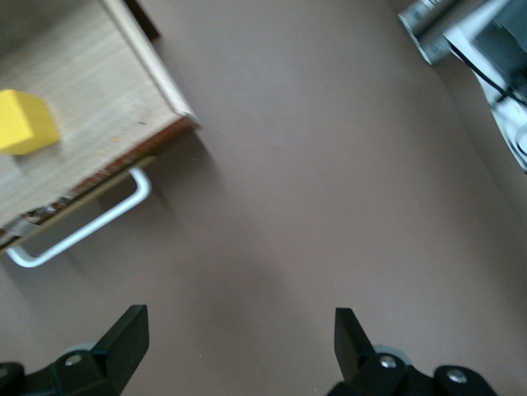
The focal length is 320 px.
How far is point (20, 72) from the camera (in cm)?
34.4
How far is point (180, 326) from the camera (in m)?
0.489
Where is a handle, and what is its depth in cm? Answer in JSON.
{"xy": [17, 253], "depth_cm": 34.1}
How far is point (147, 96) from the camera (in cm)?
35.3
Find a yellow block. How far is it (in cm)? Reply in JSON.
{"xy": [28, 129], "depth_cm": 30.6}
